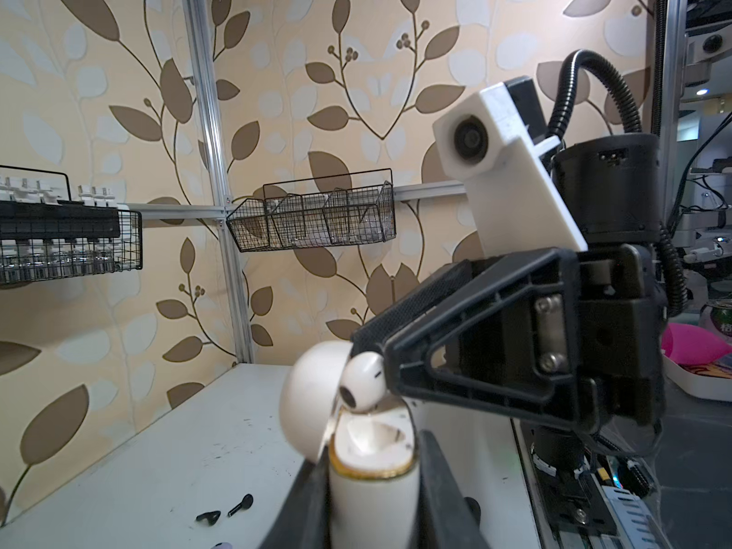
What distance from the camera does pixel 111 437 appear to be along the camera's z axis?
1.983 feet

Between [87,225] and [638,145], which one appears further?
[87,225]

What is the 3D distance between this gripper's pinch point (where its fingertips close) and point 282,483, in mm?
455

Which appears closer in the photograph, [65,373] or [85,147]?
[65,373]

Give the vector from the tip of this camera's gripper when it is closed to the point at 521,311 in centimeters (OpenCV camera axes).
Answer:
(6.1, -3.7, 2.9)

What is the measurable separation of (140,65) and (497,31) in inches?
30.65

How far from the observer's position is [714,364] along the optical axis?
59.7 centimetres

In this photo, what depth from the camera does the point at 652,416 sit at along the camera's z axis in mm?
110

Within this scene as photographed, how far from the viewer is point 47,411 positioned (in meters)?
0.517

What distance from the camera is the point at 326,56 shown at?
748mm

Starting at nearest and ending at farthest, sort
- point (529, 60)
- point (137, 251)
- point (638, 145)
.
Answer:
point (638, 145) < point (137, 251) < point (529, 60)

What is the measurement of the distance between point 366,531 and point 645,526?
47.2 centimetres

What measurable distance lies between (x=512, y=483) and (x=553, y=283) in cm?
41.9

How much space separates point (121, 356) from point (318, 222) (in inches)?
18.86

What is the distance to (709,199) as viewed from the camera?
0.583 m

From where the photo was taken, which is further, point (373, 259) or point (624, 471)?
point (373, 259)

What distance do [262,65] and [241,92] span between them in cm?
8.7

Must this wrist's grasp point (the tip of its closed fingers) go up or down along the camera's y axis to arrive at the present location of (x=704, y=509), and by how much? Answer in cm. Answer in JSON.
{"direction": "down", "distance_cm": 20.9}

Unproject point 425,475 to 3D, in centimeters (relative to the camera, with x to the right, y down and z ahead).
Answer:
(1.4, 4.5, 7.3)

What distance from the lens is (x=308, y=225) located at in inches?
30.51

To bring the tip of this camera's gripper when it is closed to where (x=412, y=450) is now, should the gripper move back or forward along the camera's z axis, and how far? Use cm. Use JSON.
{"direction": "back", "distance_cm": 2.1}

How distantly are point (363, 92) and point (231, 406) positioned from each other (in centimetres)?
74.1

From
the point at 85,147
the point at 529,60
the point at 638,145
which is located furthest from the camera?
the point at 529,60

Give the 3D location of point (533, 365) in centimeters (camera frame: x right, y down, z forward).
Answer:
(6.7, 3.4, 12.0)

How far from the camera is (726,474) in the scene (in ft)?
1.269

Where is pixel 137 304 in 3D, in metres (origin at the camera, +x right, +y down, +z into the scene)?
(-0.482, 0.059, 0.663)

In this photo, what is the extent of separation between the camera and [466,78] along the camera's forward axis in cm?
66.5
